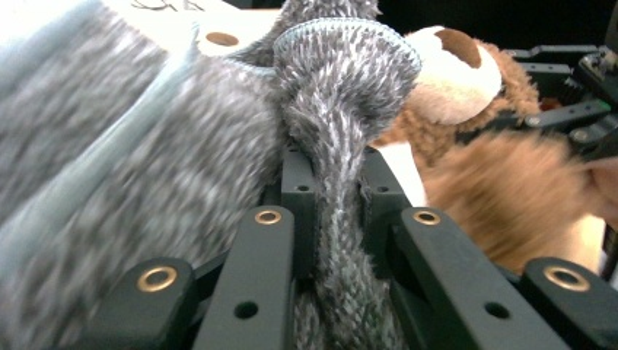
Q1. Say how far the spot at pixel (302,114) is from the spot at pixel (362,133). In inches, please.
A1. 0.8 inches

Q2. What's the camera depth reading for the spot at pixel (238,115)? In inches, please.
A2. 3.8 inches

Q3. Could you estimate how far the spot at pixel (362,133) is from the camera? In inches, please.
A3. 3.8 inches

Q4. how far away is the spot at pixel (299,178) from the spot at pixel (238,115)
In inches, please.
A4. 1.1 inches

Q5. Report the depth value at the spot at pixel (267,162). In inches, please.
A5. 4.0 inches

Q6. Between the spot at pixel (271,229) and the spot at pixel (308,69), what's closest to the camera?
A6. the spot at pixel (271,229)

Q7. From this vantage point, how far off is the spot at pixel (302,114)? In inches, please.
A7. 3.8 inches

